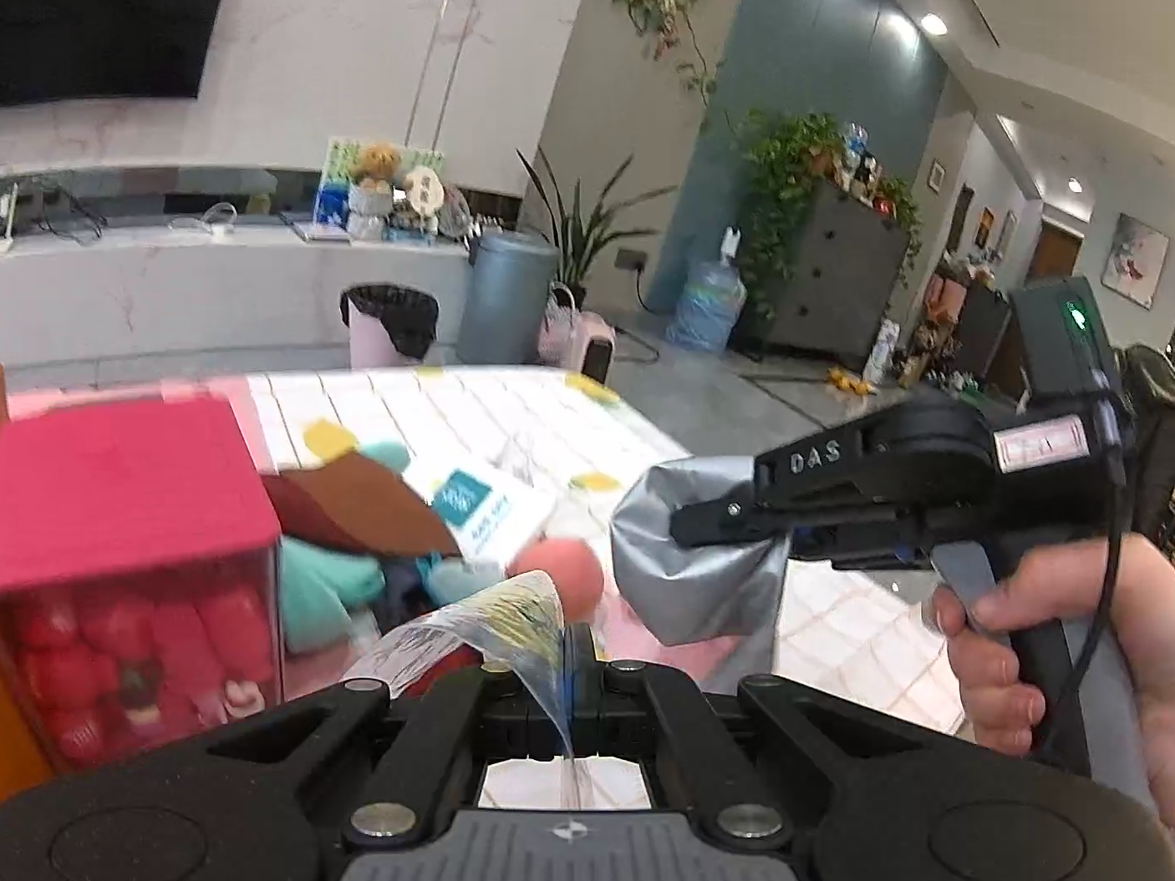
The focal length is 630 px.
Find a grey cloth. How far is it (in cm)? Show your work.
Pixel: (684, 594)
Edges: (631, 606), (786, 539)
Span in the image = sqrt((786 - 631)**2 + (606 - 539)**2) = 169 px
True span ~ 7.1 cm
Distance from the camera = focal length * true span / span in the image = 630 * 7.1 / 169 = 26.5 cm
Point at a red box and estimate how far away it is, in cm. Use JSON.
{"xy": [122, 556], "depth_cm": 15.6}
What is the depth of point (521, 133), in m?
1.876
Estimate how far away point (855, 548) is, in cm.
23.3
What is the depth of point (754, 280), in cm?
270.6
